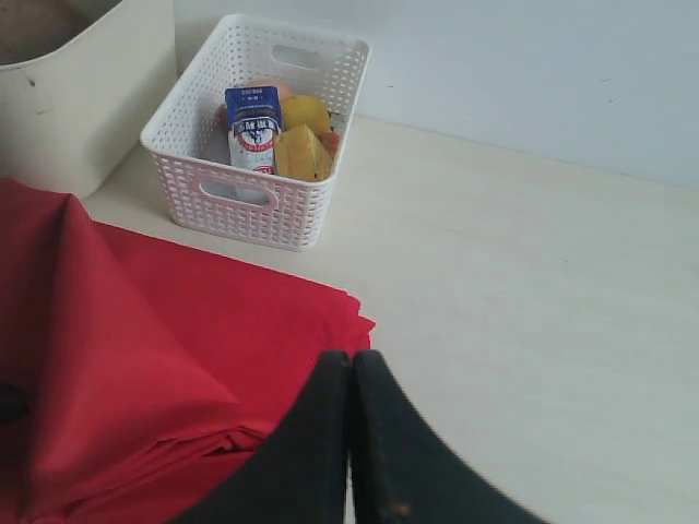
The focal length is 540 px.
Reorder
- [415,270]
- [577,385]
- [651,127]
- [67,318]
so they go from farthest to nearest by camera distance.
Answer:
1. [651,127]
2. [415,270]
3. [577,385]
4. [67,318]

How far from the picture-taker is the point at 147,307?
0.391 metres

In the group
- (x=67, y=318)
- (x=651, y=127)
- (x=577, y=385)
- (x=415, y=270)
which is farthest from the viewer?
(x=651, y=127)

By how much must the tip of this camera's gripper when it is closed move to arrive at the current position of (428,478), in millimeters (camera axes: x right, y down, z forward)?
(11, -1, -49)

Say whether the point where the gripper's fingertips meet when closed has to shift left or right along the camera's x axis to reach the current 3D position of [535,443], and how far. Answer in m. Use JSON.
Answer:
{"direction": "right", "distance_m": 0.130}

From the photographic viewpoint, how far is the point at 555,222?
1.715ft

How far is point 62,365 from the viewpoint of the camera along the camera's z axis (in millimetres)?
331

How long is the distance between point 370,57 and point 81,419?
0.406 metres

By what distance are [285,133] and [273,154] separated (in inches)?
0.77

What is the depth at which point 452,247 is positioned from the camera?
0.485 m

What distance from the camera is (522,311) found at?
1.466 ft

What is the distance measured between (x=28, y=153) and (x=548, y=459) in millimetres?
428

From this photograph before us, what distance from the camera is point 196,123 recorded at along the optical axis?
1.613ft

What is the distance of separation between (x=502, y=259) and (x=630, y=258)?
0.125 metres

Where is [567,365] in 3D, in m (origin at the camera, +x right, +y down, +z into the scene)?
(0.169, 0.095, 0.419)

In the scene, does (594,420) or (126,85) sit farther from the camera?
(126,85)

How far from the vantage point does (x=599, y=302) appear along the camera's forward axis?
1.523 ft

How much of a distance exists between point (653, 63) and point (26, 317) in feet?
1.797

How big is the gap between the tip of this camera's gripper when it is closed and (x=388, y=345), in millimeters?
295

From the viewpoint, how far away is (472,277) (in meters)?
0.464

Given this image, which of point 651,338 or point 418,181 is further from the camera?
point 418,181

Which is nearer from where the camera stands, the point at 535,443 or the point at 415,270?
the point at 535,443

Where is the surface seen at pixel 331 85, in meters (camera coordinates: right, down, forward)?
(-0.017, -0.162, 0.558)

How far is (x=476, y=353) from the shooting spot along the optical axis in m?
0.415

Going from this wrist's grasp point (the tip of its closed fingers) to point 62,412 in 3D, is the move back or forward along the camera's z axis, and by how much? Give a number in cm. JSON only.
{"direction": "forward", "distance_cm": 19.7}

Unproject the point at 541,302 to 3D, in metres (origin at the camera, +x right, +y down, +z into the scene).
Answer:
(0.163, 0.051, 0.455)

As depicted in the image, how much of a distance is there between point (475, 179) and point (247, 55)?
0.870 ft
